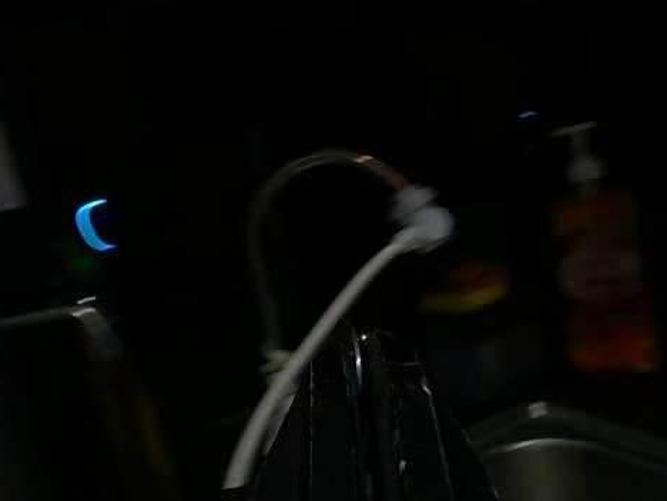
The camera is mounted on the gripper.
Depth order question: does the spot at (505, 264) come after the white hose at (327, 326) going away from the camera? Yes
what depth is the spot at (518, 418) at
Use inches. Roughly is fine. 25
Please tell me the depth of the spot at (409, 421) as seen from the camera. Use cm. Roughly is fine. 8
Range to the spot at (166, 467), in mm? 524
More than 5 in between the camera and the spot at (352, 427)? No
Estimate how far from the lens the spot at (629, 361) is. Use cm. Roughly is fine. 63
